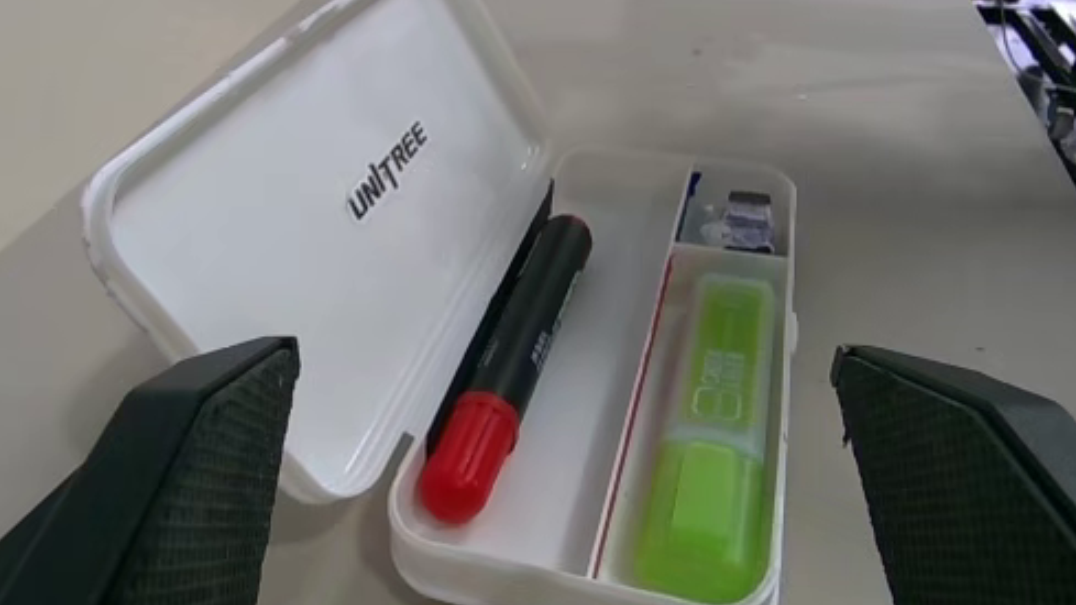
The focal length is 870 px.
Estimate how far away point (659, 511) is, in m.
0.187
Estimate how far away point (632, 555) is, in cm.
19.3
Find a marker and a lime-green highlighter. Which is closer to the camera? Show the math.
Marker: at (458, 476), depth: about 19.9 cm
Lime-green highlighter: at (698, 544), depth: about 17.8 cm
Compare the depths: 17.8 < 19.9
Closer: lime-green highlighter
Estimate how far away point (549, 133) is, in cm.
32.6
